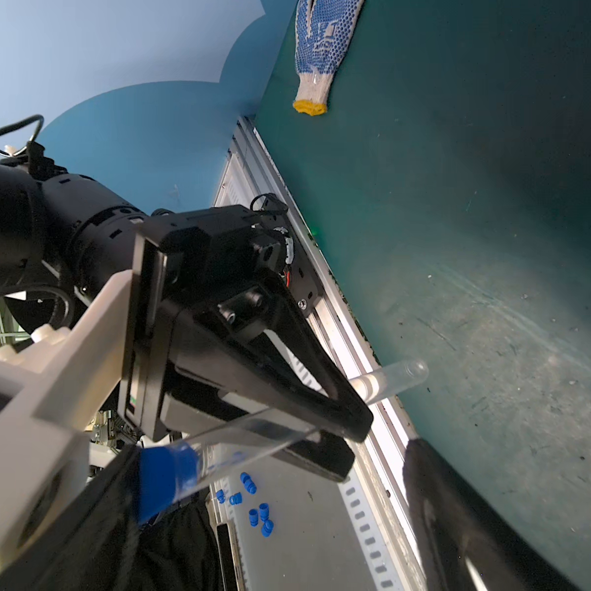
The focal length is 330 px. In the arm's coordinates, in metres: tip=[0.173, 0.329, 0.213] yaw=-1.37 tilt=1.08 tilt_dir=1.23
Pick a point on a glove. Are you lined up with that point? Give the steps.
Glove: pixel (322, 23)
Spot straight below the gripper: (270, 465)
Error right in the picture ≈ -0.216 m, ignoring height (the point only appears right of the landing spot because of the viewpoint)
Error up in the picture ≈ 0.331 m
Picture right, in the arm's axes = (cos(yaw), sin(yaw)) = (cos(-1.37), sin(-1.37)) = (0.199, -0.980)
Picture up, in the arm's axes = (-sin(yaw), cos(yaw)) = (0.980, 0.199)
Move = error right * picture right + error up * picture up = -0.216 * (0.199, -0.980) + 0.331 * (0.980, 0.199) = (0.281, 0.278) m
Goal = tip + move = (0.173, 0.329) + (0.281, 0.278) = (0.454, 0.607) m
Length of the move = sqrt(0.281^2 + 0.278^2) = 0.395 m
Lined up (within 0.02 m)? 0.395 >= 0.02, so no
